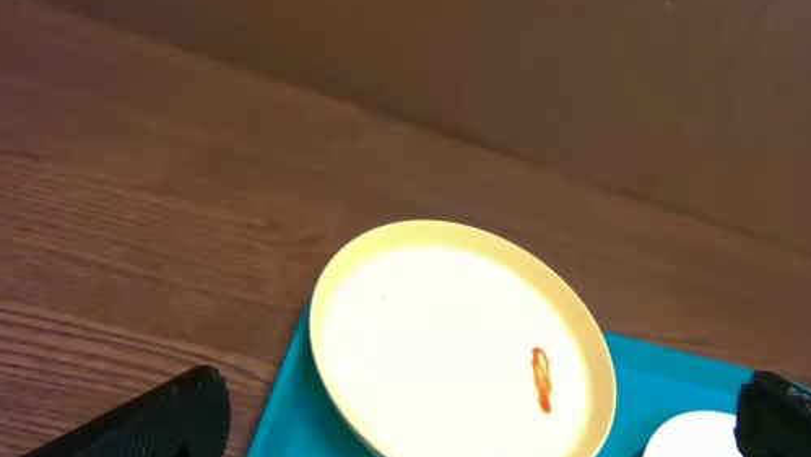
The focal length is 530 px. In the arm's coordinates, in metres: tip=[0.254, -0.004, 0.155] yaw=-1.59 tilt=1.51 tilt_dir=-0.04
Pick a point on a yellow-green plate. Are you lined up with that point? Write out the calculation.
Yellow-green plate: pixel (447, 353)
Where the gripper would land, going straight down: below the picture
Gap right in the picture ~ 0.036 m
Gap up in the picture ~ 0.163 m
Picture right, in the arm's axes = (cos(yaw), sin(yaw)) = (cos(-1.59), sin(-1.59)) = (-0.019, -1.000)
Picture up, in the arm's axes = (-sin(yaw), cos(yaw)) = (1.000, -0.019)
Move = gap right * picture right + gap up * picture up = 0.036 * (-0.019, -1.000) + 0.163 * (1.000, -0.019) = (0.162, -0.039) m
Goal = tip + move = (0.254, -0.004) + (0.162, -0.039) = (0.416, -0.043) m
Distance to move = sqrt(0.162**2 + (-0.039)**2) = 0.167 m
Lined up (within 0.02 m)? 0.167 >= 0.02, so no
